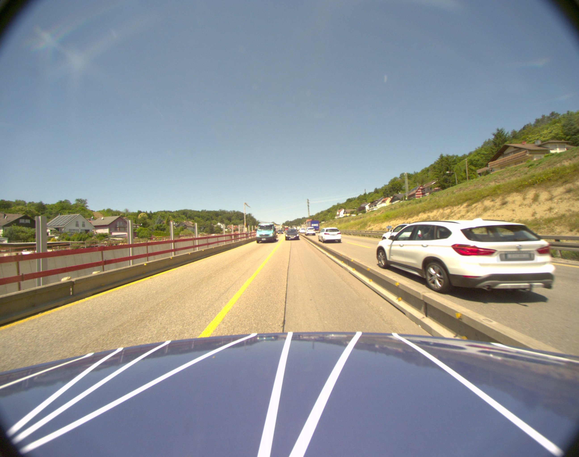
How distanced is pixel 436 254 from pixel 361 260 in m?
5.37

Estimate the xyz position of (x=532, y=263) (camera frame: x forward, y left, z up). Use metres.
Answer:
(2.72, -3.23, -0.44)

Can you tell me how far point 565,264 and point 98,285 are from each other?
29.7 ft

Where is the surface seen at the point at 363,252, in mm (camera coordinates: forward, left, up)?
(12922, -4625, -1348)

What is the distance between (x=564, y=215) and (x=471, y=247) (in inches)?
581

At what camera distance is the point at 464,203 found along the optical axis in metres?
21.2

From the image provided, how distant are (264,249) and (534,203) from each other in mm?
19573

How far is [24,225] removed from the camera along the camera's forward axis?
58.6 m

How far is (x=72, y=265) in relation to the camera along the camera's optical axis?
30177 mm

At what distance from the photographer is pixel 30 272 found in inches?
997

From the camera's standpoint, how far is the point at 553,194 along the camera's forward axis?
540 inches

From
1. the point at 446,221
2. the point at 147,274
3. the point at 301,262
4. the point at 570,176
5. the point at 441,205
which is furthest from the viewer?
the point at 441,205

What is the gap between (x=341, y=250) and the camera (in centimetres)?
1439

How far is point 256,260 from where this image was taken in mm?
10751

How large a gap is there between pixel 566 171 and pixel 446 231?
19.9m

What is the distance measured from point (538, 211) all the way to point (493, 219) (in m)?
2.54

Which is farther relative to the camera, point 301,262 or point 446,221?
point 446,221

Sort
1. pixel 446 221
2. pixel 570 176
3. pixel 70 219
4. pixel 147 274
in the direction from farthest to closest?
pixel 70 219
pixel 446 221
pixel 570 176
pixel 147 274

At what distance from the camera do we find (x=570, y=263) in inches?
97.6

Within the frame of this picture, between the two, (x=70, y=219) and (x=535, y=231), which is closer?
(x=535, y=231)

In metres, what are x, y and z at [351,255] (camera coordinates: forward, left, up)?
(11.35, -3.38, -1.40)

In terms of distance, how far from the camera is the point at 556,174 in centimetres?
1525

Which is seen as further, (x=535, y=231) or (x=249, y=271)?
(x=249, y=271)
